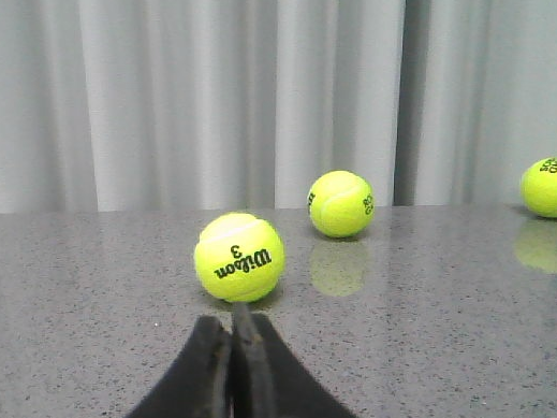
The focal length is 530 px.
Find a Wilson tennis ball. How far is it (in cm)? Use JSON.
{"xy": [546, 181], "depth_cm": 56.4}
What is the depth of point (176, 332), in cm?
36.2
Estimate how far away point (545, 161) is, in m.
0.581
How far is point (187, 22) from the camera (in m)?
0.624
